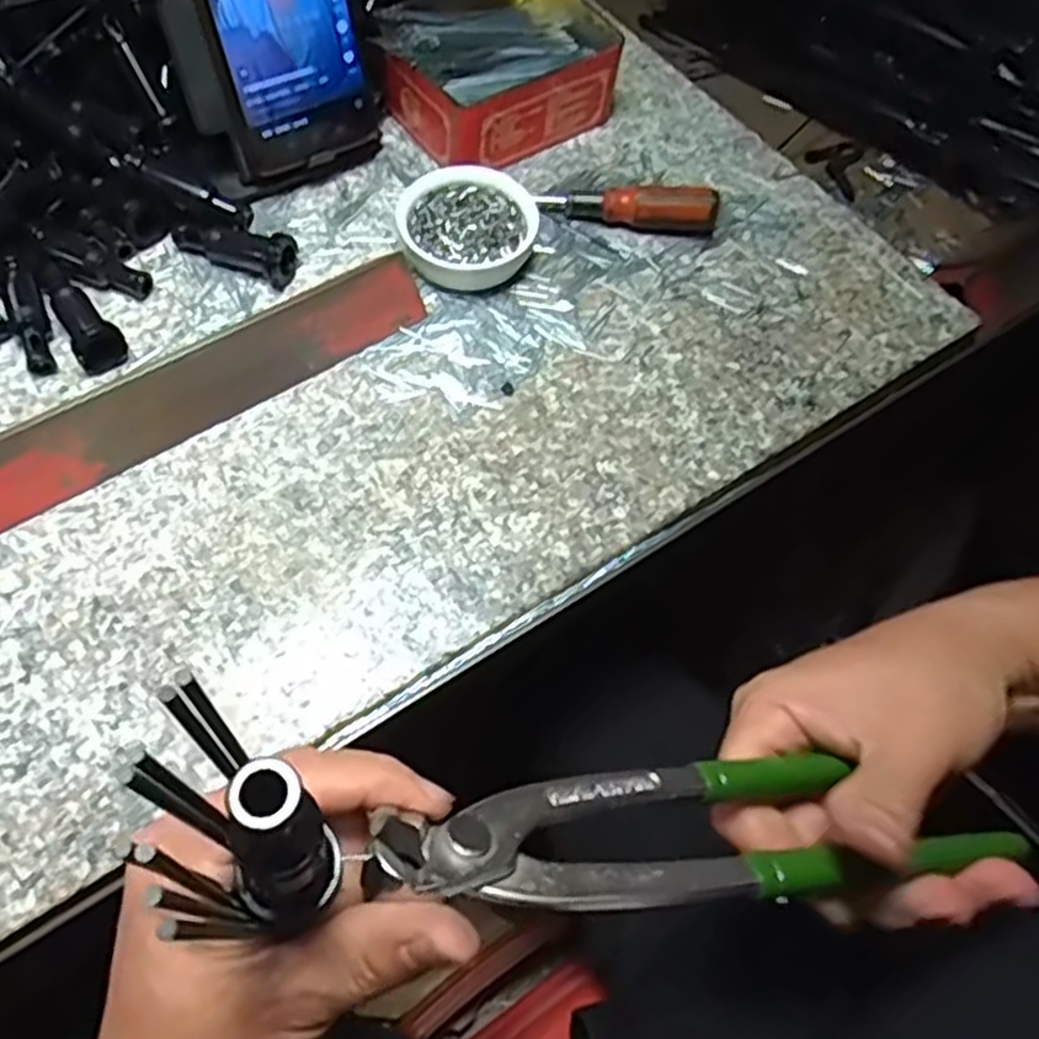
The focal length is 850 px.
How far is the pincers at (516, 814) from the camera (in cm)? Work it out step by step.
Endpoints: (411, 889), (1020, 835)
Physical size ≈ 16.9 cm
Apparent size = √((1020 - 411)² + (889 - 835)²) = 611 px
Depth = focal length × physical size / apparent size = 850 × 16.9 / 611 = 23.5 cm
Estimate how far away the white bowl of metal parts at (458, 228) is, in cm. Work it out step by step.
Endpoints: (394, 223), (540, 223)
Physical size ≈ 7.7 cm
Apparent size = 540 - 394 = 146 px
Depth = focal length × physical size / apparent size = 850 × 7.7 / 146 = 44.8 cm
